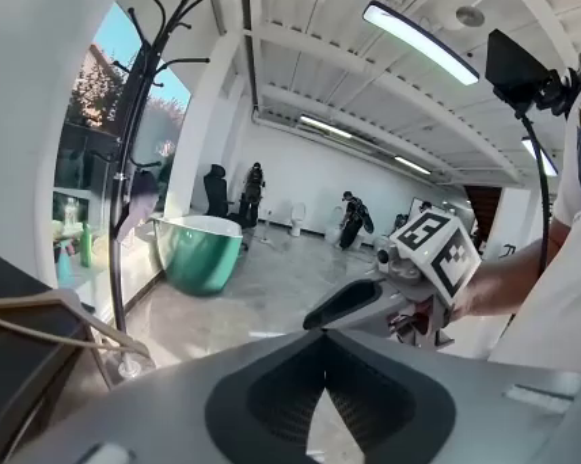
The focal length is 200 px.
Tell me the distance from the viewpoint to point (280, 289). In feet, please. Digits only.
7
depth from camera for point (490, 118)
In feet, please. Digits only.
6
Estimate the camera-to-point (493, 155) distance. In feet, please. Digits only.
8
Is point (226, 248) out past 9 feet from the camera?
No.
